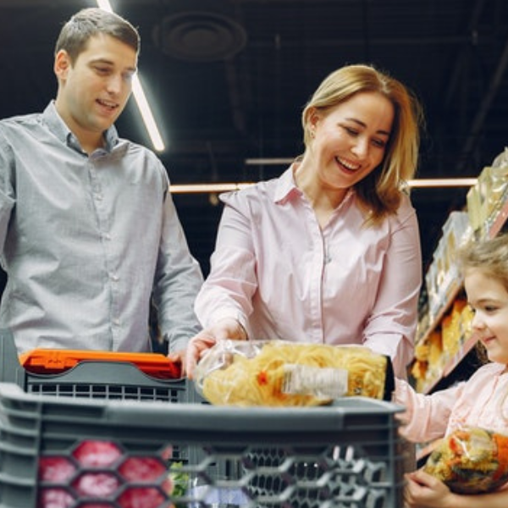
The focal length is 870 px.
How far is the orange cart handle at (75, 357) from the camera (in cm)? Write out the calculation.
Edges: (19, 360), (181, 366)
Physical size ≈ 26.5 cm
Apparent size = √((181 - 19)² + (366 - 360)²) = 162 px
Depth = focal length · physical size / apparent size = 870 · 26.5 / 162 = 142.3 cm
